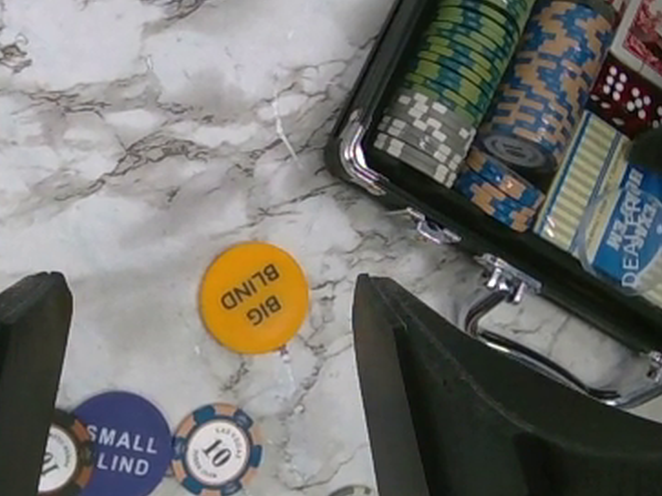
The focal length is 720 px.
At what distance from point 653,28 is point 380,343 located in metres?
0.304

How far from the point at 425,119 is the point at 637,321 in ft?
0.487

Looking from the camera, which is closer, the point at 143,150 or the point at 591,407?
the point at 591,407

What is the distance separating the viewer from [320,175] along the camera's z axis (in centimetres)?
32.6

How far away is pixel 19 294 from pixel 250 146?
197 millimetres

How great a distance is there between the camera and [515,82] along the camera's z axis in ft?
1.054

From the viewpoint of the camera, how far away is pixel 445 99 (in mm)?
296

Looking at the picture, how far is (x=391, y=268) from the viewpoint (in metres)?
0.342

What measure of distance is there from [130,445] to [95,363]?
0.037 m

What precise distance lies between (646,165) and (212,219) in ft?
0.640

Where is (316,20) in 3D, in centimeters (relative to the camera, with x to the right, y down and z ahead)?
(-0.7, -10.4, 32.2)

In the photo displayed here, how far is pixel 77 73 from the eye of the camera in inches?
11.07

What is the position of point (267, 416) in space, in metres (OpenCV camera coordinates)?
(-0.029, 0.074, 0.321)

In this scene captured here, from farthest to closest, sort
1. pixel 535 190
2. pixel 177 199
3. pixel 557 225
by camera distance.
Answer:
pixel 557 225 → pixel 535 190 → pixel 177 199

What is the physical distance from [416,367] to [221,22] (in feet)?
0.787

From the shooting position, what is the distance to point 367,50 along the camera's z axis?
33.2 centimetres

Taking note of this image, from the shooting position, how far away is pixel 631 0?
36.1 centimetres

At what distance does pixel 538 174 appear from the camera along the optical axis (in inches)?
13.06

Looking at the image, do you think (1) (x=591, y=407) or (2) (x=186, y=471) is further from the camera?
(2) (x=186, y=471)

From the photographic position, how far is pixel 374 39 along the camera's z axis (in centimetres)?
33.4

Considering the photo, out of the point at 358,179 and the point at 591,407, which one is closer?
the point at 591,407

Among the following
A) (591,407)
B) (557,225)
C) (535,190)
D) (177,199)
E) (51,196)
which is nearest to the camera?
(591,407)

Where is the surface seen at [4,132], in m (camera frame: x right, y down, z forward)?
(-0.131, -0.046, 0.271)
